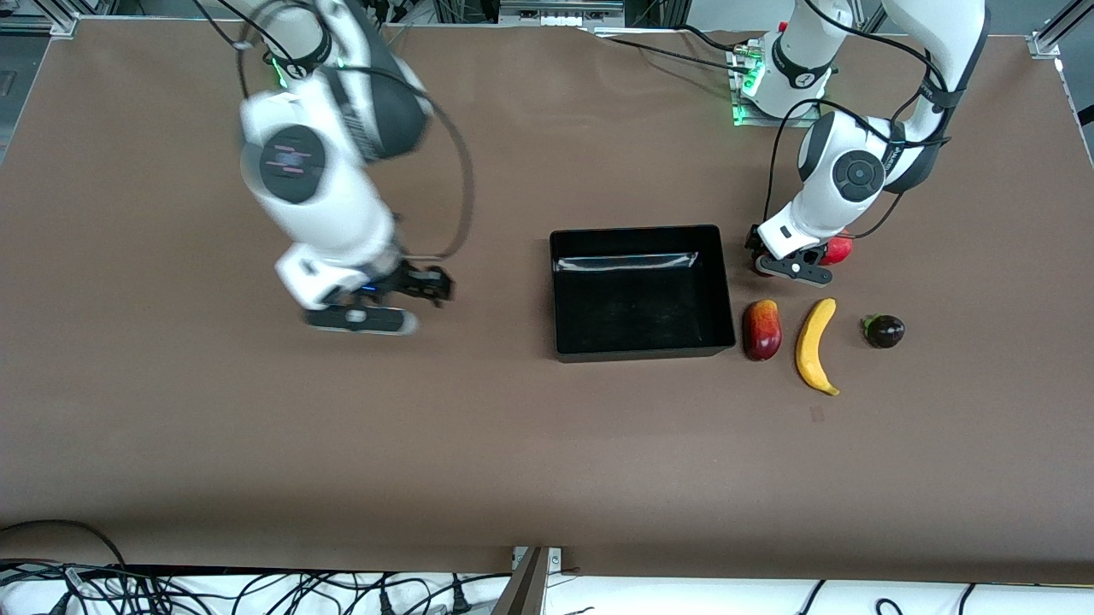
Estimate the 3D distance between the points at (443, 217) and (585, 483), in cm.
61.1
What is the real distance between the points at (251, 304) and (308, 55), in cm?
52.1
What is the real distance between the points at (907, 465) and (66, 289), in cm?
166.3
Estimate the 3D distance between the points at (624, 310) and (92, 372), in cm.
103.3
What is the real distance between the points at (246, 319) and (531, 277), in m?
0.570
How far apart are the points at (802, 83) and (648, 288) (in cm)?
54.6
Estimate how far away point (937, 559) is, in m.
0.966
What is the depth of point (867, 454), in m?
1.022
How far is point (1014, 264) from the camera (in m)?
1.140
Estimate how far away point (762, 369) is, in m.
1.068
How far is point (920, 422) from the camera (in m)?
1.040
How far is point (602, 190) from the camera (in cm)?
119.9
